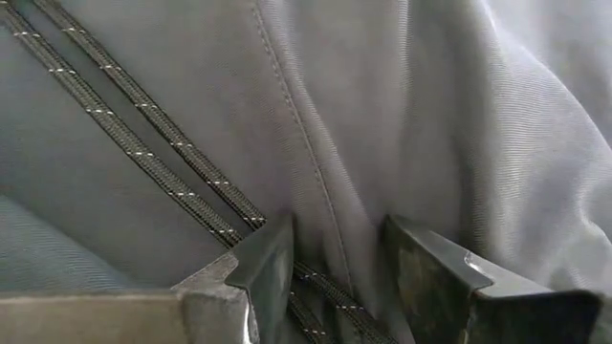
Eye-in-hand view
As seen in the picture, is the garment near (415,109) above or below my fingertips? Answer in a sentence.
The garment near (415,109) appears above the fingertips in the picture.
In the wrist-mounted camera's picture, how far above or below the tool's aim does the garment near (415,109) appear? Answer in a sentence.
In the gripper's frame, the garment sits relative to its pointing line, up or down, at 4.0 cm up.
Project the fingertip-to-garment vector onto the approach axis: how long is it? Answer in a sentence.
To be level with the garment, the gripper must still advance 1.3 cm.
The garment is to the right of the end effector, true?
Yes
